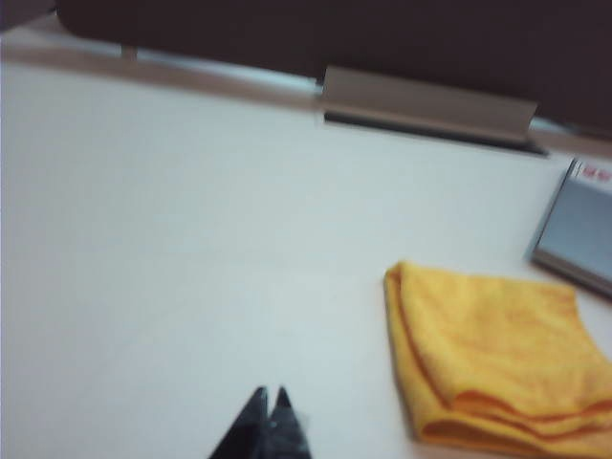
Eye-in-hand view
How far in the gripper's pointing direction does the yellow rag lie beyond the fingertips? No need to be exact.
148 millimeters
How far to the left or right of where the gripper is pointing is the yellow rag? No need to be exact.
right 134 millimeters
